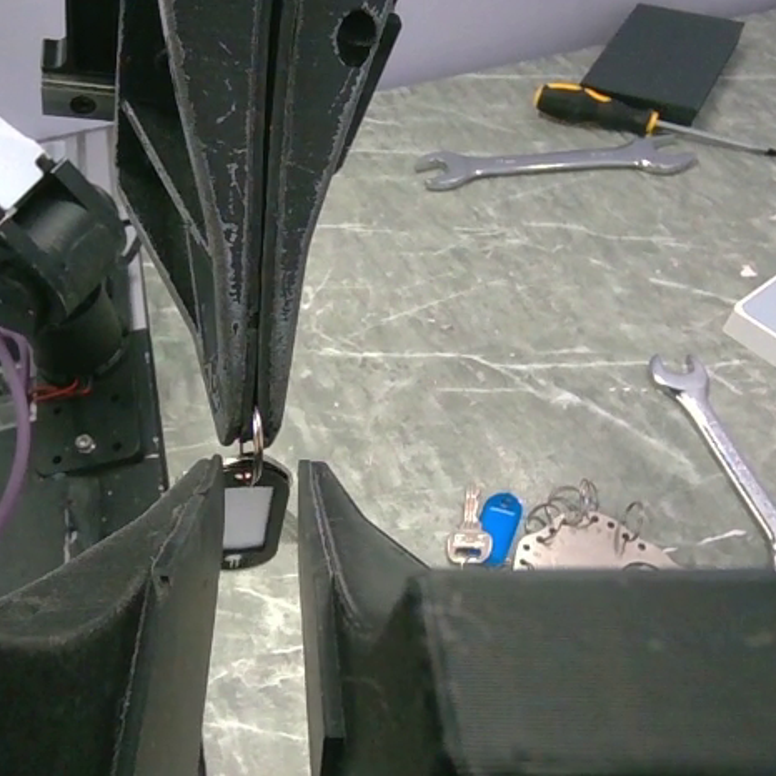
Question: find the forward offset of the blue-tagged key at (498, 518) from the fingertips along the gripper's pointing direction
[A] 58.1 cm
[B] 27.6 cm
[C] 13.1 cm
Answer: C

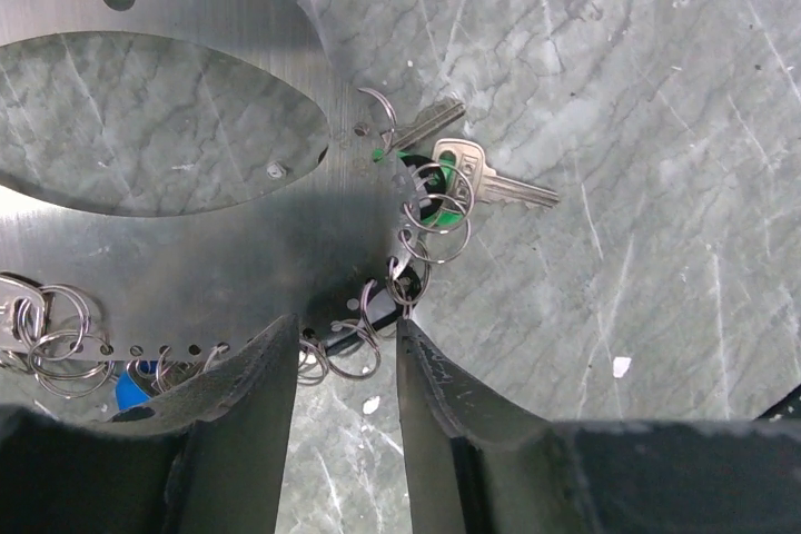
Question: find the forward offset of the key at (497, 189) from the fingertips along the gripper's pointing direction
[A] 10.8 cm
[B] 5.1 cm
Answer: B

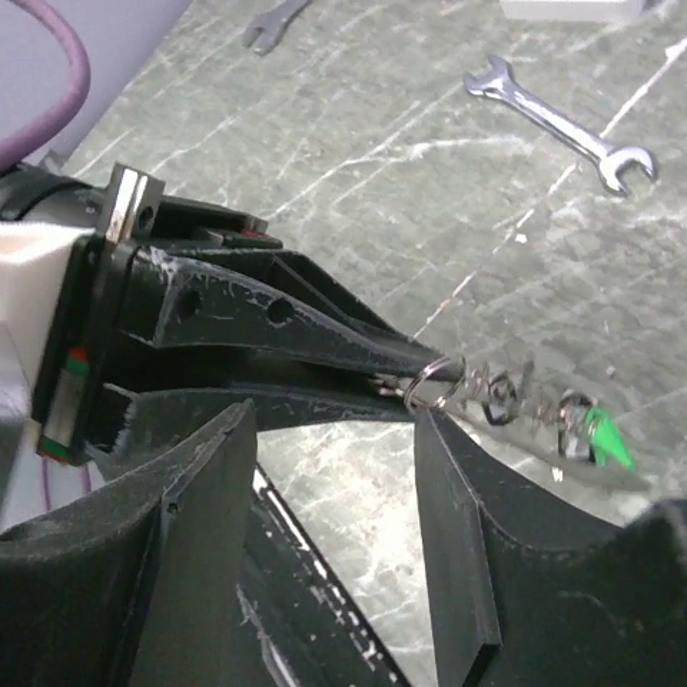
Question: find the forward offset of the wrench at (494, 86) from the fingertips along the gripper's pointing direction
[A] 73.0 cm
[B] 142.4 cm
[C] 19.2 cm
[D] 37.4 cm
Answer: D

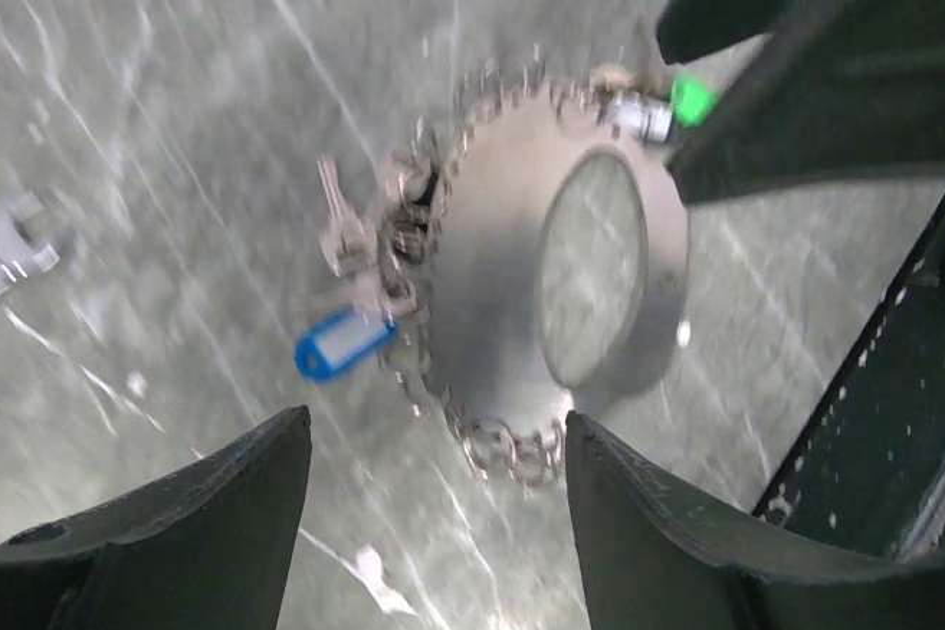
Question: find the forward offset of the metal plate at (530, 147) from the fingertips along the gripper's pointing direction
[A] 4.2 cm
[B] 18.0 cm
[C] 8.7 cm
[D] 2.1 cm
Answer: B

